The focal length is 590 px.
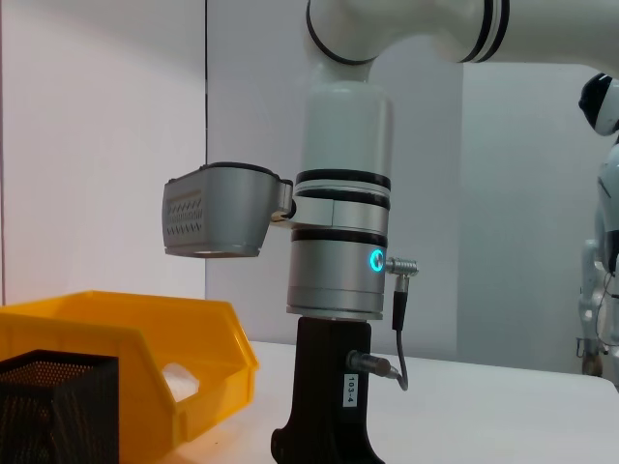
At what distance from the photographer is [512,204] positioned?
2651 millimetres

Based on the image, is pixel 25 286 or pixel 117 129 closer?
pixel 25 286

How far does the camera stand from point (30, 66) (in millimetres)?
614

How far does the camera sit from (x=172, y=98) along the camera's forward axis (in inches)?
34.06

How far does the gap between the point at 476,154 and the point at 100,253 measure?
225.6 cm

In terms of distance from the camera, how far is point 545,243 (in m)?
2.623

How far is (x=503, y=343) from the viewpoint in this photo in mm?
2695

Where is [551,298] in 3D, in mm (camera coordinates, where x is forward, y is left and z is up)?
(2624, -1096, -281)

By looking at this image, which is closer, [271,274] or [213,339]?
[213,339]

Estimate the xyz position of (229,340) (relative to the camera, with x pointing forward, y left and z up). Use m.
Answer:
(0.581, 0.072, -0.105)

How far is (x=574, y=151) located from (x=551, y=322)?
2.477 ft

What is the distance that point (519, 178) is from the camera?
2.638 meters

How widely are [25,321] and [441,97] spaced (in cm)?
62.8

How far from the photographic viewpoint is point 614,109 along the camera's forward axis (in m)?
1.903

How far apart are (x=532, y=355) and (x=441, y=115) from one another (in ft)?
6.884

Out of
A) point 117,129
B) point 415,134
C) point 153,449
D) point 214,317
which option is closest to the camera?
point 153,449

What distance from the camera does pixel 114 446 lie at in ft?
1.389

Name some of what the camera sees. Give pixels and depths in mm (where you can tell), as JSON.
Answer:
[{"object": "black mesh pen holder", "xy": [53, 407]}, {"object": "yellow bin", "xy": [127, 333], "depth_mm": 470}]
